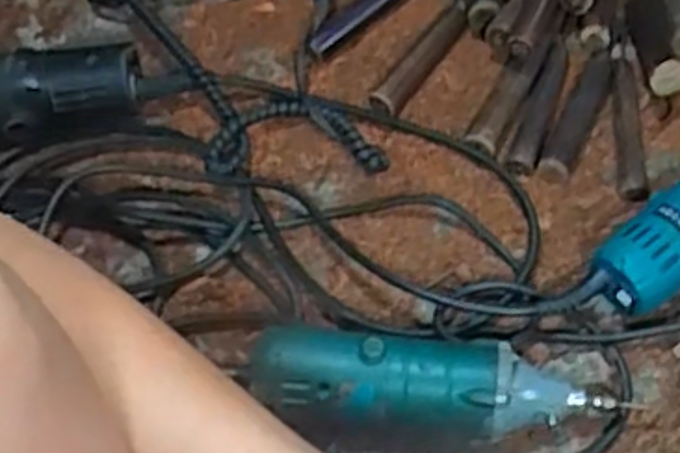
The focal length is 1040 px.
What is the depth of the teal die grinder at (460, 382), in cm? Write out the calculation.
Edges: (248, 372), (626, 407)
True span ≈ 22.1 cm
Span in pixels = √((626 − 248)² + (407 − 372)²) = 380 px
Distance from the camera = focal length × true span / span in pixels = 1040 × 22.1 / 380 = 60.5 cm
